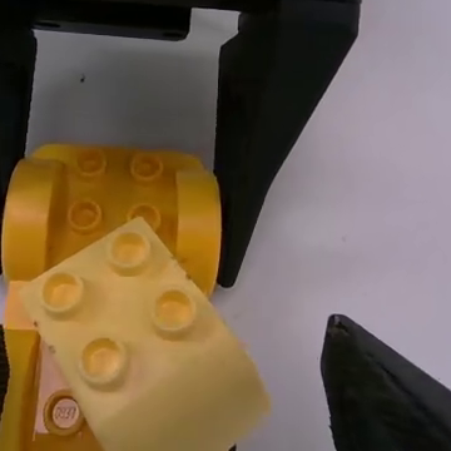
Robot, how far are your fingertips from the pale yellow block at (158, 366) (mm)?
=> 4 mm
